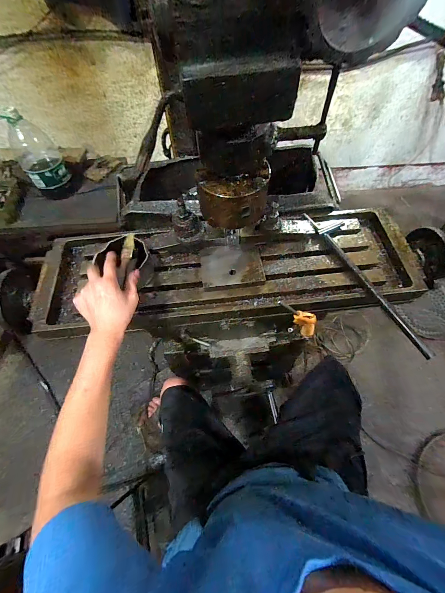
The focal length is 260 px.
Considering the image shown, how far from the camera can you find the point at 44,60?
3.864 ft

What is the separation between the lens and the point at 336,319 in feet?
4.353

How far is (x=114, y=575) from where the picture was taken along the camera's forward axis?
217mm

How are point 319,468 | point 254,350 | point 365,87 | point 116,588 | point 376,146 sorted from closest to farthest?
point 116,588 < point 319,468 < point 254,350 < point 365,87 < point 376,146

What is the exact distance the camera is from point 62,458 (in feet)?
0.994

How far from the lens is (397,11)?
215 mm

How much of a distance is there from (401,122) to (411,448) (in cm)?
174.6

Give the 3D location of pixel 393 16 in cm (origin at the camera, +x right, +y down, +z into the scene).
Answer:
(14.1, -23.2, 21.7)

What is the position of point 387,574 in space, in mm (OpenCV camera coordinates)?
(116, 195, 184)

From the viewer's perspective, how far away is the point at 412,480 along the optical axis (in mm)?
1081

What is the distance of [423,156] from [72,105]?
2.079m

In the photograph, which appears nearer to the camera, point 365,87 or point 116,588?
point 116,588

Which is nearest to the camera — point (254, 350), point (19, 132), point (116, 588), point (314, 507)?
point (116, 588)

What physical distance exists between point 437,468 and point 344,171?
1764mm

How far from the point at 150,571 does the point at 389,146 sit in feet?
7.090

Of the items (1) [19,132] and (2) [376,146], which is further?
(2) [376,146]

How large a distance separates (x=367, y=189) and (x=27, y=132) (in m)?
2.054

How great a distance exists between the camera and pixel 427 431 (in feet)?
3.836

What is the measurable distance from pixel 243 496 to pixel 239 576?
0.632 feet

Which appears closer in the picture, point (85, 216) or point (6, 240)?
point (6, 240)

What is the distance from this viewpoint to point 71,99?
131.7 centimetres

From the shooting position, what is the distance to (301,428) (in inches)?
22.25

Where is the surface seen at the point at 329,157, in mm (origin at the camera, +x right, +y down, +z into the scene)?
(683, -885, 1665)
